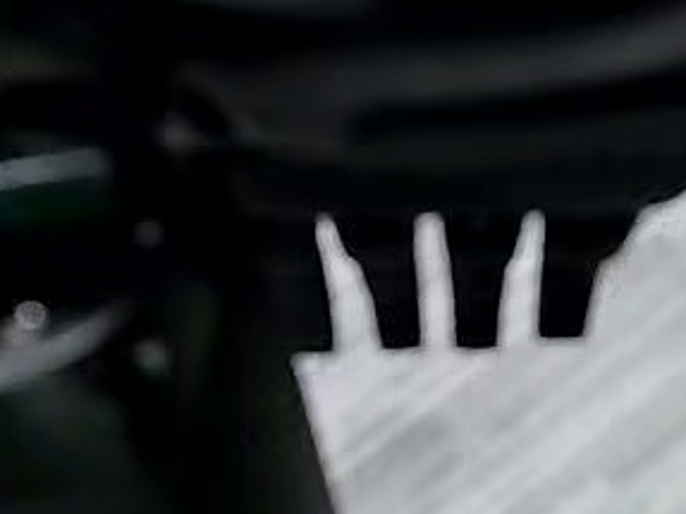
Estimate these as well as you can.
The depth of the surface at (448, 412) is 61 centimeters.
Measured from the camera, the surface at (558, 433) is 58 centimeters away.
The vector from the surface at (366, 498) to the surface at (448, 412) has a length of 10 centimeters.
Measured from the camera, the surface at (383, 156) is 7 centimeters away.
